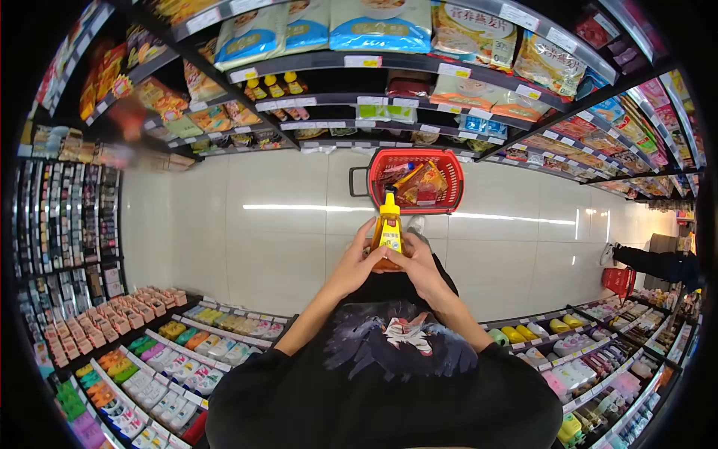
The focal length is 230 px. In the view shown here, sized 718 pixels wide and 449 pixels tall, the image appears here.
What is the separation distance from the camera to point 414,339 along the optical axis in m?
0.31

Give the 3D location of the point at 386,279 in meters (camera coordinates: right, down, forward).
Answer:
(0.104, 0.212, 0.942)

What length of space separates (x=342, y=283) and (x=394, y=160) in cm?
89.5

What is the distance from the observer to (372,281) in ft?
3.05

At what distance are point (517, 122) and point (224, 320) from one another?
1963 millimetres

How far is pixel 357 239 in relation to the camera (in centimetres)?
43.2

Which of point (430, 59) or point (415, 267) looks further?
point (430, 59)

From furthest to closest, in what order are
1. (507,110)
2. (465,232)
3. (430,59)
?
(465,232) > (507,110) > (430,59)

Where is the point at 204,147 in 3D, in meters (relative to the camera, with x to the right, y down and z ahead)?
(-1.065, -0.547, 1.223)

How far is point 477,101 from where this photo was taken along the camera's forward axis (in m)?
0.66

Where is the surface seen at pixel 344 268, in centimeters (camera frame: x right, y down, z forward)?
(-3.0, 7.0, 39.8)

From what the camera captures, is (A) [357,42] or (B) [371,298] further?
(B) [371,298]

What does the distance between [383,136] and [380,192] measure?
1.111 ft

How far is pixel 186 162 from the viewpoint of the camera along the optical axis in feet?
4.09

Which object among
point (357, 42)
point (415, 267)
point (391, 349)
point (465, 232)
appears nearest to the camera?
point (391, 349)

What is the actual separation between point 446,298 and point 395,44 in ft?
1.94

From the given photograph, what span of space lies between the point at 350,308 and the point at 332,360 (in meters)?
0.15

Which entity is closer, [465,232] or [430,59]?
[430,59]

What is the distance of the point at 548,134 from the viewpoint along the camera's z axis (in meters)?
0.71

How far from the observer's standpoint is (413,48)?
0.43 m

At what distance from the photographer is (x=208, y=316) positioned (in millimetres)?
1232

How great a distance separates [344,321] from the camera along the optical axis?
13.88 inches

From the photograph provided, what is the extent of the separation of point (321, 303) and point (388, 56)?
2.335 feet
